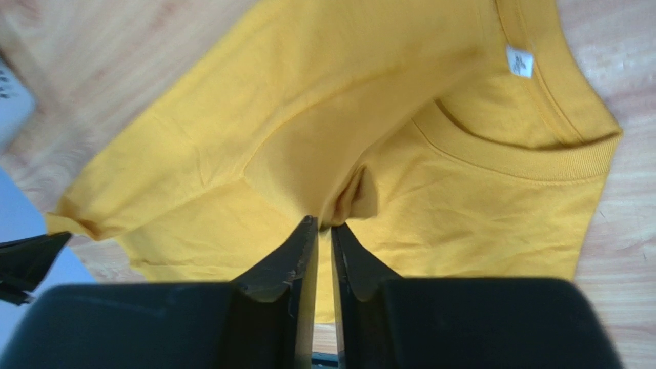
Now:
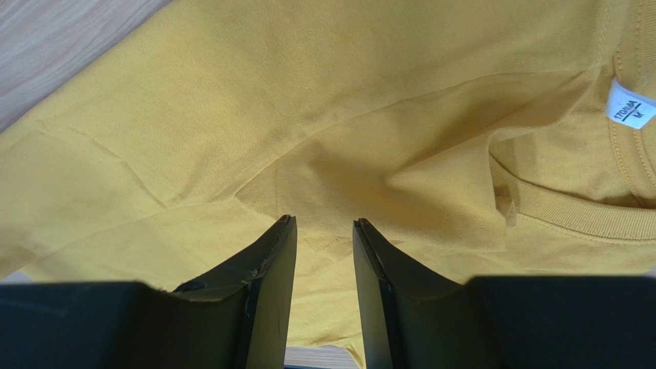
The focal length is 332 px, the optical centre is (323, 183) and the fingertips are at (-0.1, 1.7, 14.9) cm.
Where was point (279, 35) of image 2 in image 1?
[283, 40]
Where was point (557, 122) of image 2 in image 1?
[481, 81]
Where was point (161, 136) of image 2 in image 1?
[214, 122]
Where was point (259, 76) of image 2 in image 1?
[265, 71]
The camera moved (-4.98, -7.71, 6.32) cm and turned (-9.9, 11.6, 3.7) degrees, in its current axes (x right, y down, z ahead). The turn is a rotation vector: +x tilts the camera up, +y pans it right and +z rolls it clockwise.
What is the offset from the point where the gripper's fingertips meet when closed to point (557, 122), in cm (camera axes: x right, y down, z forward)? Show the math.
Match in image 1: (481, 81)
Lens distortion: small
With the camera's turn undone = (481, 81) rotated by (9.9, -11.6, -3.7) degrees = (404, 16)
Shift in x = 404 − 557 = -153 px
Pixels from centre = 404 − 323 = 81 px
Depth = (focal length × move right − pixels from centre × move ahead) ÷ shift = (332 × (-4.98) − 81 × 6.32) ÷ (-153) = (-1653.36 − 511.92) ÷ (-153) = -2165.28 ÷ (-153) = 14.2 cm
Right of the camera ≈ 10.2 cm
Down from the camera ≈ -2.6 cm
From the fingertips = (right, down, depth) − fingertips = (10.2, -2.6, 14.2) − (-0.1, 1.7, 14.9) = (10.3, -4.3, -0.7) cm
Is that point where the fingertips would close? no
